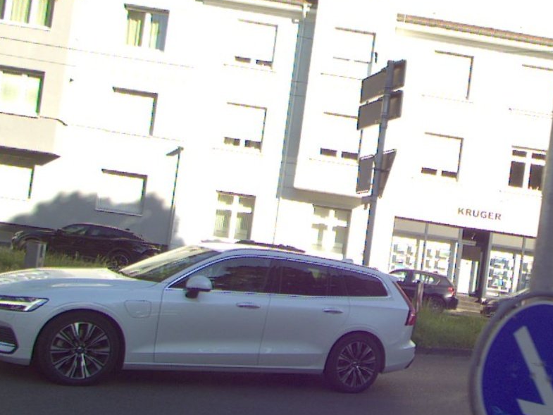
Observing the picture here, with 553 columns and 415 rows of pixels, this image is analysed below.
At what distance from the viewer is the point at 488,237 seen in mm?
27175

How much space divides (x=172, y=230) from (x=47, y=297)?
21.4 meters

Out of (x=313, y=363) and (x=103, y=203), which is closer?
(x=313, y=363)

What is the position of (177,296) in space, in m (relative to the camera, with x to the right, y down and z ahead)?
(-0.92, 0.83, 6.91)

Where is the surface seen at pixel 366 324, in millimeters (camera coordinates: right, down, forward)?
(1016, 1258, 7667)

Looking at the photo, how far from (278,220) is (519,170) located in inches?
490

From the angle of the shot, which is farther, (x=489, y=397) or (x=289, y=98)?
(x=289, y=98)

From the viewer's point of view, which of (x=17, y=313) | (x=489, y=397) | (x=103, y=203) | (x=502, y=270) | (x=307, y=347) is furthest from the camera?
(x=103, y=203)

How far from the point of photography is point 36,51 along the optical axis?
2811cm

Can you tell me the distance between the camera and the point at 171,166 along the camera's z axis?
2818cm

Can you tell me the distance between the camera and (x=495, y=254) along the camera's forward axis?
27.1 meters

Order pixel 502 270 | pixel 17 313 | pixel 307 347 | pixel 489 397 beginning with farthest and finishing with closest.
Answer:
pixel 502 270
pixel 489 397
pixel 307 347
pixel 17 313

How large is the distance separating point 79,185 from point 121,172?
1.63m

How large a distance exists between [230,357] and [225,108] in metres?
21.9

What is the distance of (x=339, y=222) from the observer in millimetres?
27618

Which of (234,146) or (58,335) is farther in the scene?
(234,146)

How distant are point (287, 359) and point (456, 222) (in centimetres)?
2084

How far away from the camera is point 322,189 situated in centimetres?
2672

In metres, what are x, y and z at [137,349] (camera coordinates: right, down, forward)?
(-1.26, 1.29, 6.72)

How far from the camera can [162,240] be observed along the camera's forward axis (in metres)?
28.0

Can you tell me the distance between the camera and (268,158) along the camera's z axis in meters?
27.9

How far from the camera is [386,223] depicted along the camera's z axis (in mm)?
27192

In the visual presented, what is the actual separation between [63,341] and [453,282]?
22.3m
